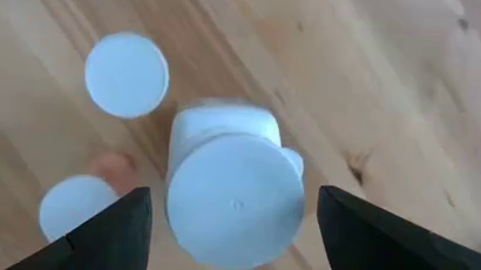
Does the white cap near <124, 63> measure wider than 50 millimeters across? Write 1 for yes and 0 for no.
0
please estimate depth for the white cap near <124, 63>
116 millimeters
